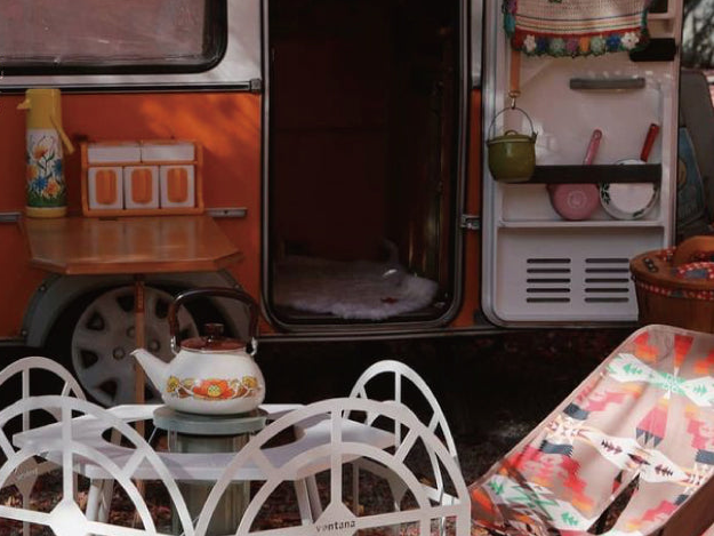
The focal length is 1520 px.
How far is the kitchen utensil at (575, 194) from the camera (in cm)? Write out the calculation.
Endpoints: (593, 130), (590, 218)
Real span ≈ 36.0 cm
Span in pixels = √((593 − 590)² + (218 − 130)²) = 88 px
Distance = focal length × real span / span in pixels = 1520 × 36.0 / 88 = 621.8 cm
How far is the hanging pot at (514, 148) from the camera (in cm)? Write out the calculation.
Endpoints: (513, 102), (510, 183)
Real span ≈ 32.0 cm
Span in pixels = √((513 − 510)² + (183 − 102)²) = 81 px
Distance = focal length × real span / span in pixels = 1520 × 32.0 / 81 = 600.5 cm
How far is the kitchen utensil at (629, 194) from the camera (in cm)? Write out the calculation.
Endpoints: (660, 128), (601, 204)
Real span ≈ 39.1 cm
Span in pixels = √((660 − 601)² + (204 − 128)²) = 96 px
Distance = focal length × real span / span in pixels = 1520 × 39.1 / 96 = 619.1 cm
